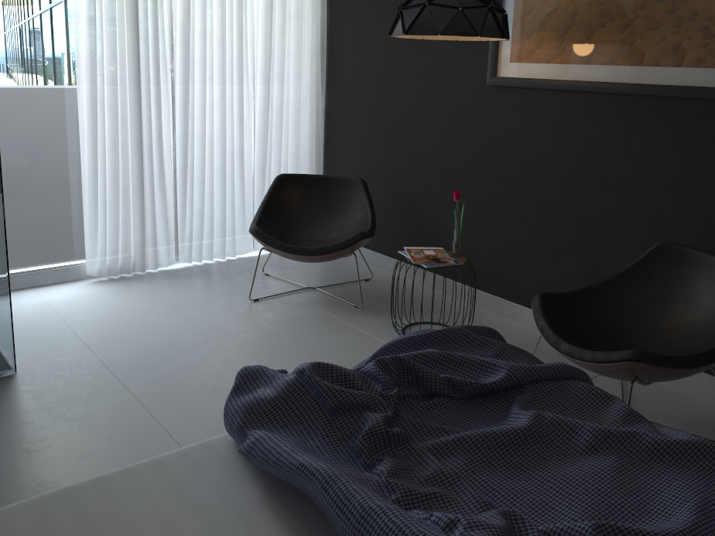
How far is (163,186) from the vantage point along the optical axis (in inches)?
177

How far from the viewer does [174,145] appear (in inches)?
177

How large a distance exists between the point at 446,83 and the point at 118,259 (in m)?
2.39

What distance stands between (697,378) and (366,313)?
5.70ft

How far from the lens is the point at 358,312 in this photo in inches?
159

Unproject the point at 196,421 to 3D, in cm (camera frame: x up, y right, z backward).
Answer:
(-62, -65, -281)

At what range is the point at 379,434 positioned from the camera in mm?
1642

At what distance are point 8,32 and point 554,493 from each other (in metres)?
3.81

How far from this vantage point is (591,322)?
3.09 metres

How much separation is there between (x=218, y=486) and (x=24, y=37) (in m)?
3.31

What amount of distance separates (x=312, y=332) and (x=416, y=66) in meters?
1.87

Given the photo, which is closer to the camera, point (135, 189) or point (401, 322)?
point (401, 322)

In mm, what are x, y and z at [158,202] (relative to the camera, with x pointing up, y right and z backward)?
(441, -1338, -4549)

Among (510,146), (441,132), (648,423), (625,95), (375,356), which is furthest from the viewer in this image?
(441,132)

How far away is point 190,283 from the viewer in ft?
14.6

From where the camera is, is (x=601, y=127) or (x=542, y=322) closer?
(x=542, y=322)

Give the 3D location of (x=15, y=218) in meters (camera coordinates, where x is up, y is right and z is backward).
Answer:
(0.30, -2.09, -4.12)

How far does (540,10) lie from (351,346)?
203cm

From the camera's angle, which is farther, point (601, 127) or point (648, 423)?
point (601, 127)

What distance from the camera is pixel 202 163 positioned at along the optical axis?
15.2ft

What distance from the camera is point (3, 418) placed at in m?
2.77

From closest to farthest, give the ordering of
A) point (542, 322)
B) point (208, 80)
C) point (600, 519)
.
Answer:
point (600, 519) → point (542, 322) → point (208, 80)

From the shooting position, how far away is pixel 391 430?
1645 mm
